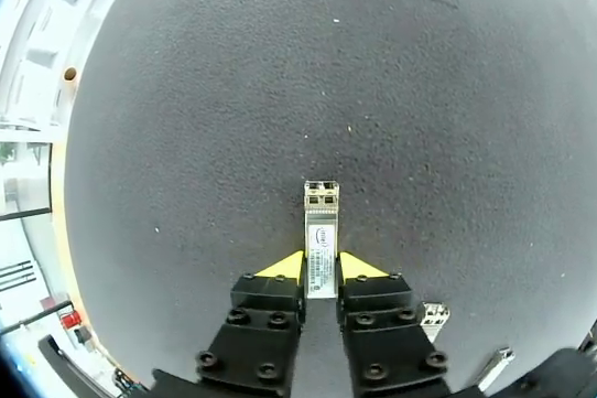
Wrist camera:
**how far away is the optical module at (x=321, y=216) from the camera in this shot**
approximately 10.0 centimetres

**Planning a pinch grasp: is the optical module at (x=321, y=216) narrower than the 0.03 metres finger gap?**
yep

